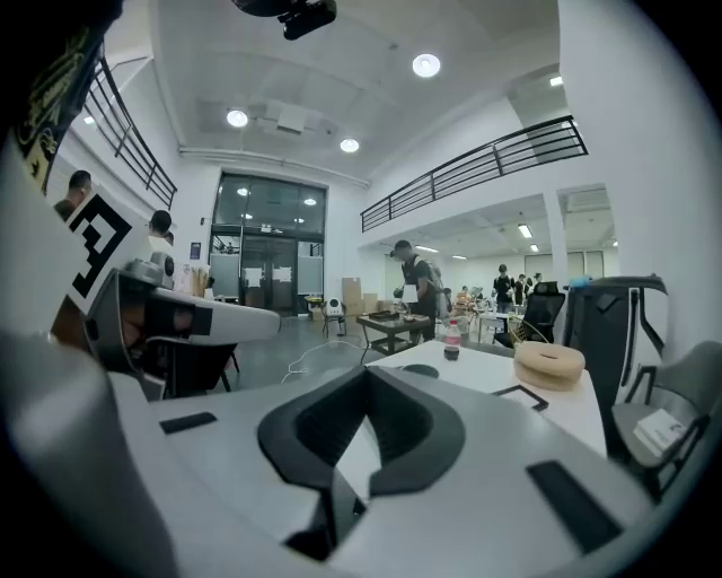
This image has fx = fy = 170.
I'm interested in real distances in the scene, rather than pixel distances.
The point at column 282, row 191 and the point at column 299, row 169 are 0.9 m apart.
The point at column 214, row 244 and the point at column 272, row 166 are 3.1 m apart.
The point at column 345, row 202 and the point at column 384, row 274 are 3.2 m apart.
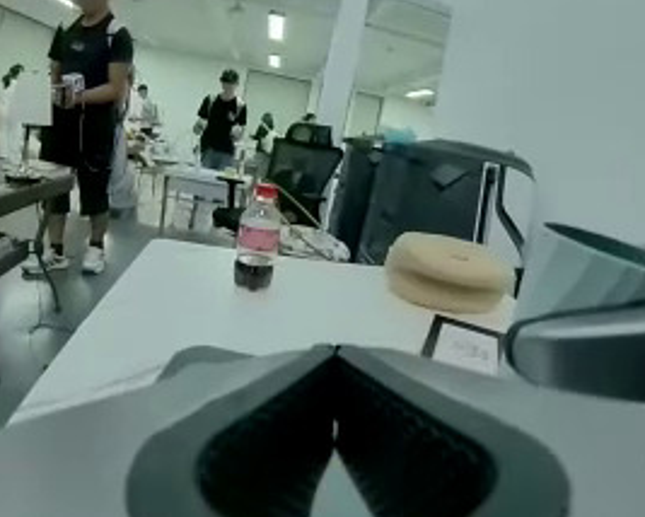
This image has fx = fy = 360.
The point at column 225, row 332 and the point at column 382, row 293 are 0.3 m apart.
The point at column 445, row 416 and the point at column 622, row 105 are 1.7 m apart.
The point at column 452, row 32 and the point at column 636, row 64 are 1.8 m apart.
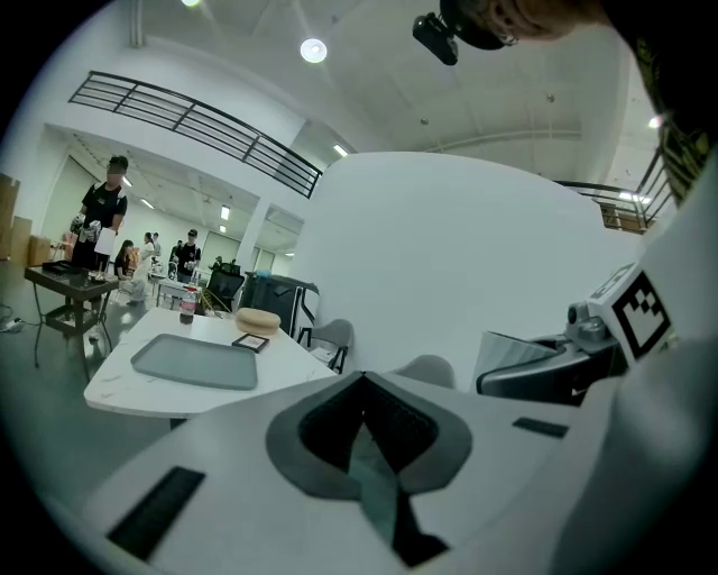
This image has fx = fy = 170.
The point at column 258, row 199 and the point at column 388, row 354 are 3.2 m apart.
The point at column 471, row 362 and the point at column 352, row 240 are 1.7 m apart.
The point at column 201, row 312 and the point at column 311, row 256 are 1.7 m apart.
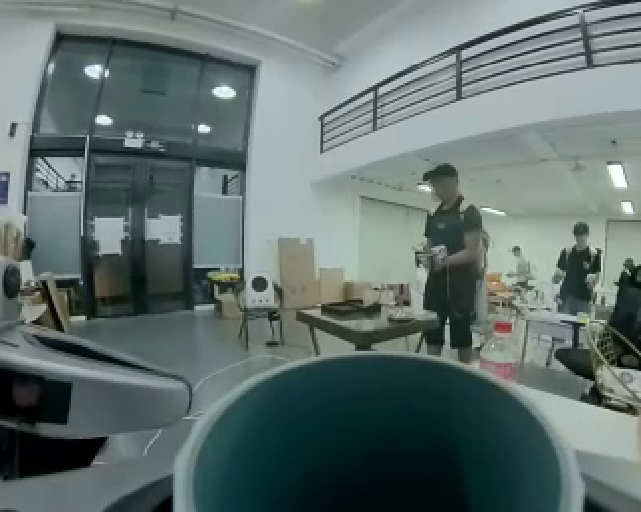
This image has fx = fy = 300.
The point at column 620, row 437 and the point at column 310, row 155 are 6.3 m apart.
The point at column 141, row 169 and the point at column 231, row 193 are 1.6 m apart.
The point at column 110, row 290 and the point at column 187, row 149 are 2.7 m apart.
